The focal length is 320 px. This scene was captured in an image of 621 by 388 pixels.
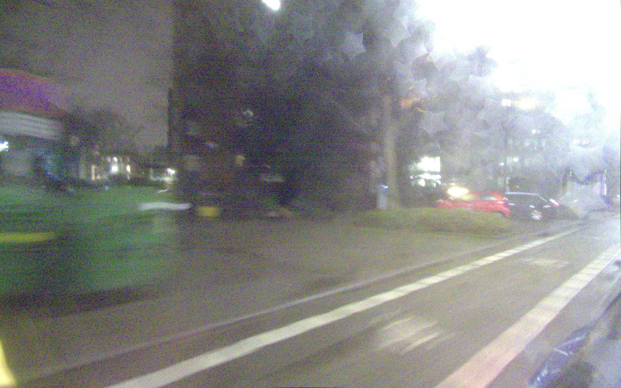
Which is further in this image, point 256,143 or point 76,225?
point 256,143

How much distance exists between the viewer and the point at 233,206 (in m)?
18.1

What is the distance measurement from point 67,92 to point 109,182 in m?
38.2

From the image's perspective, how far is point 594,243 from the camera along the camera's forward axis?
9.41 metres

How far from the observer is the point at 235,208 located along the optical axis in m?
18.0

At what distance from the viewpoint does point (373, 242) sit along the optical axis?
29.3ft

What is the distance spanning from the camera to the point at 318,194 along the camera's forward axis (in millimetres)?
16290

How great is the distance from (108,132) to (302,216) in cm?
6718

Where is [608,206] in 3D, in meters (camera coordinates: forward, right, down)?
(28.28, 26.60, 1.40)

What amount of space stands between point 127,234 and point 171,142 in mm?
35245

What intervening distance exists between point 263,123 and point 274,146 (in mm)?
1860

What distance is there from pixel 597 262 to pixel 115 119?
8168cm

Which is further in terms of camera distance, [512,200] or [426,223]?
[512,200]

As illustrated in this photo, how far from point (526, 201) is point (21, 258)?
20.4 meters

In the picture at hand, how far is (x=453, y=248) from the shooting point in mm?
8473

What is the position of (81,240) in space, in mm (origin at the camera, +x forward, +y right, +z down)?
(3731, -2610, 564)

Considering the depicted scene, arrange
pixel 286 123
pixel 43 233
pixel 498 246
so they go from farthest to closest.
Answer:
pixel 286 123, pixel 498 246, pixel 43 233

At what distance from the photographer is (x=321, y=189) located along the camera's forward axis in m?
16.2

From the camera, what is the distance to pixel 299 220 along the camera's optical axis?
13.8 meters

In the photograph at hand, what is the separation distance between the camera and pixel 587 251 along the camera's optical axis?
26.8 feet

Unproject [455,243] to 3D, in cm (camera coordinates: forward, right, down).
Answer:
(911, 423, 145)

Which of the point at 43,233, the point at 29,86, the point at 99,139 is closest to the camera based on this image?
the point at 43,233
